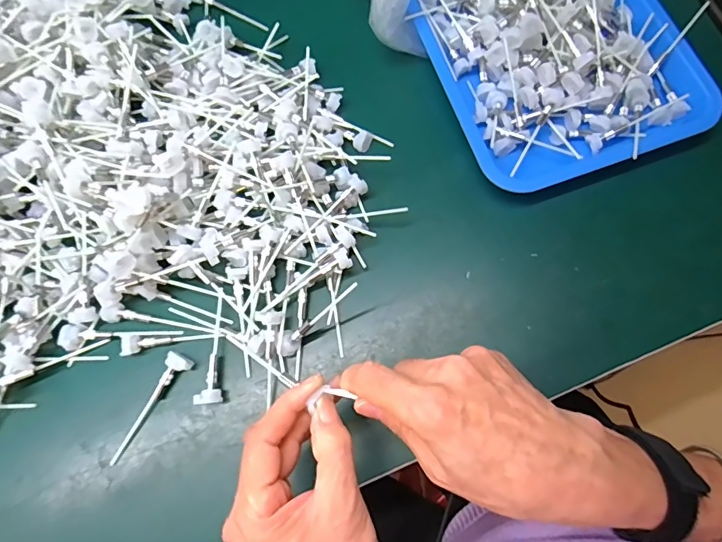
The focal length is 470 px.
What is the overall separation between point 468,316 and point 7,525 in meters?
0.365

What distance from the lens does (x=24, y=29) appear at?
41.6 cm

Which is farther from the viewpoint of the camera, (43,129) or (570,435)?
(43,129)

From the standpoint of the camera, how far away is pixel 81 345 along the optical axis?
396mm

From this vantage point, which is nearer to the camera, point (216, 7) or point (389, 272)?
point (389, 272)

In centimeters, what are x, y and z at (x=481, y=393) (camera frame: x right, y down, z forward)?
(6.2, 6.1, 23.7)

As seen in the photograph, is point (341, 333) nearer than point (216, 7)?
Yes

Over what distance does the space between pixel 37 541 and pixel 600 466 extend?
1.262 feet

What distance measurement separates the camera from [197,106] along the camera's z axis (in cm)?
42.1

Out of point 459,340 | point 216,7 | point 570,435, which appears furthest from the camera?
point 216,7

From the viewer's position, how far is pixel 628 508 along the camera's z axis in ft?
0.744

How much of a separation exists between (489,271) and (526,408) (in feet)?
0.522

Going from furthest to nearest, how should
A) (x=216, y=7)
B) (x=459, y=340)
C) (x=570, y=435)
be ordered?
(x=216, y=7), (x=459, y=340), (x=570, y=435)

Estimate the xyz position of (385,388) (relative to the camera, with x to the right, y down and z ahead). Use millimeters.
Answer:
(14, 60, 247)

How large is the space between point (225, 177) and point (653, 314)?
1.194ft

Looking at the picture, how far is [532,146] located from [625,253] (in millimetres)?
122

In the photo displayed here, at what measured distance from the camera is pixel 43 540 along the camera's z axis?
1.217 ft

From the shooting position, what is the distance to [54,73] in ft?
1.386

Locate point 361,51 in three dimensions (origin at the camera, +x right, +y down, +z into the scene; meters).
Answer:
(0.002, -0.218, 0.455)

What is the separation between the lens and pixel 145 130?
0.421 metres

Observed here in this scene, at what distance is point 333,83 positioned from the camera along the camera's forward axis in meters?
0.451

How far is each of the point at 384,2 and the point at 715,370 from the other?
1195 millimetres

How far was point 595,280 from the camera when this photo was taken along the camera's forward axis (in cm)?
37.4
